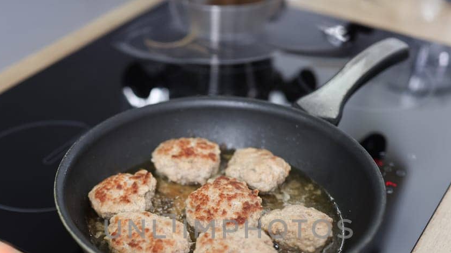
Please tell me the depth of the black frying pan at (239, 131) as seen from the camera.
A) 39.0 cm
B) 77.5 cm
B
